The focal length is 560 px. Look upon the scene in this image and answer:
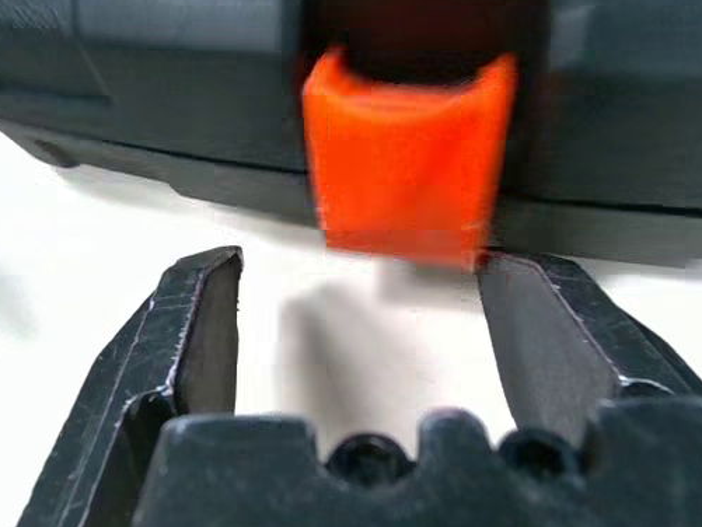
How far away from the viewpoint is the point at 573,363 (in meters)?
0.071

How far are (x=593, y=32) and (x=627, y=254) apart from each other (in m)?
0.055

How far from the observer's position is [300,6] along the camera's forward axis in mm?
73

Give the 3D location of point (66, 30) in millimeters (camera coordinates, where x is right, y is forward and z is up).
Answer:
(-46, 86, 38)

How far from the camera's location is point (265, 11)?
0.074 m

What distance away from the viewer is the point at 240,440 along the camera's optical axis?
0.054m

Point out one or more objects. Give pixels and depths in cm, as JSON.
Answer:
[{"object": "latch", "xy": [408, 154], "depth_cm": 7.4}]

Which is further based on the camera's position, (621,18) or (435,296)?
(435,296)

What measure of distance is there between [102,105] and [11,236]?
0.054 metres

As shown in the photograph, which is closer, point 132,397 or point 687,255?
point 132,397

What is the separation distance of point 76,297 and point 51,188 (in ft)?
0.117

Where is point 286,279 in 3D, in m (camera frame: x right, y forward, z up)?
(-0.014, 0.124, -0.003)

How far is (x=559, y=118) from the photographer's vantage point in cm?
7.5

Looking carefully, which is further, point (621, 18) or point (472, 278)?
point (472, 278)

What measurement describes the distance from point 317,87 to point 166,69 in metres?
0.028

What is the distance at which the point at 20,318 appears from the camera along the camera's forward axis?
122mm

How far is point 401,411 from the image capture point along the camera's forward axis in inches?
4.31

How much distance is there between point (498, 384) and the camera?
4.30 inches
